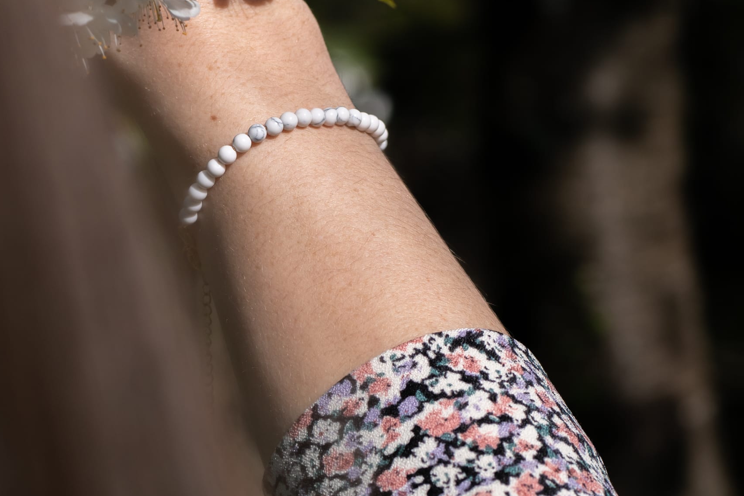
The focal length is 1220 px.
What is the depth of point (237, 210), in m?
0.36
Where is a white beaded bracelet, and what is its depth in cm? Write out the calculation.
Position in the image: (275, 131)
Opposite edges: (178, 213), (366, 113)
Span in the image = sqrt((366 - 178)^2 + (213 - 113)^2) = 213 px
Physical span: about 6.5 cm
Depth = focal length * physical span / span in the image = 1220 * 6.5 / 213 = 37.2 cm
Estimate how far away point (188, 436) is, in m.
0.26
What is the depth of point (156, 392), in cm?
25.8
